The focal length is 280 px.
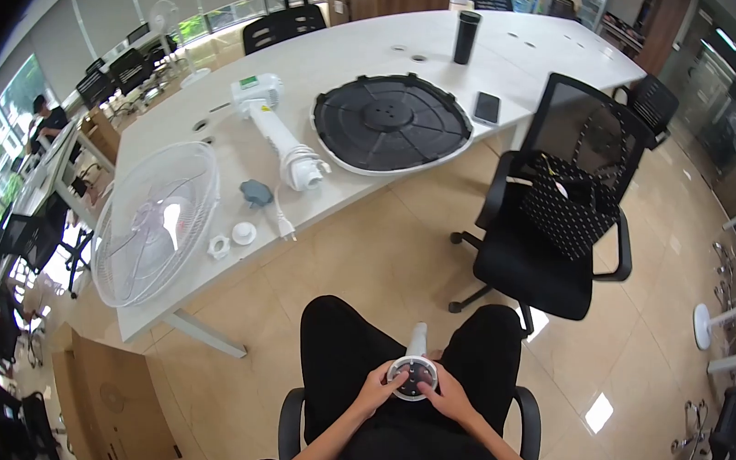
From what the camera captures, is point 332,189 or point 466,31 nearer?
point 332,189

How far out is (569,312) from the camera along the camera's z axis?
76.0 cm

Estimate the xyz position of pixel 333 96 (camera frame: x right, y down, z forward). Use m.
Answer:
(-0.103, -0.387, 0.750)

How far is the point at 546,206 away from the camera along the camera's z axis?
2.620ft

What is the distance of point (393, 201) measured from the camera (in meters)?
1.45

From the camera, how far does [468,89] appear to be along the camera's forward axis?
0.82 meters

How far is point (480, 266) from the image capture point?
2.888ft

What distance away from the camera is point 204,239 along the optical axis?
21.02 inches

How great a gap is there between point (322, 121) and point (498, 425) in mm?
873

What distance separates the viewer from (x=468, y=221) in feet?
4.66

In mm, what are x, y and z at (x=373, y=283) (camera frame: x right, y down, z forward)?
(23, 250, 1306)

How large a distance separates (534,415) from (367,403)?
0.38m

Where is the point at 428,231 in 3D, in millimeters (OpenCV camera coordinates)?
(301, 6, 1396)

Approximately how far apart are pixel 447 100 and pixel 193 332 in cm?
132.2

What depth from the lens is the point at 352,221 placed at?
1397mm

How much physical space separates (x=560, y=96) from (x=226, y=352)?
5.808 ft

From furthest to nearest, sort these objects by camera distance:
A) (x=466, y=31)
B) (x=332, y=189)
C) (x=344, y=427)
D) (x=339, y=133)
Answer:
(x=466, y=31) → (x=339, y=133) → (x=332, y=189) → (x=344, y=427)

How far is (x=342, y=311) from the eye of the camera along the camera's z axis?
0.63 metres

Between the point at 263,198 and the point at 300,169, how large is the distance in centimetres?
9.7

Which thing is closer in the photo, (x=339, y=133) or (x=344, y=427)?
(x=344, y=427)

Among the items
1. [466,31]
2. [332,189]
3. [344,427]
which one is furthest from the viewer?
[466,31]

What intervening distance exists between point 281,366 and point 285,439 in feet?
2.34

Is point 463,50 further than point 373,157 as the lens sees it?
Yes
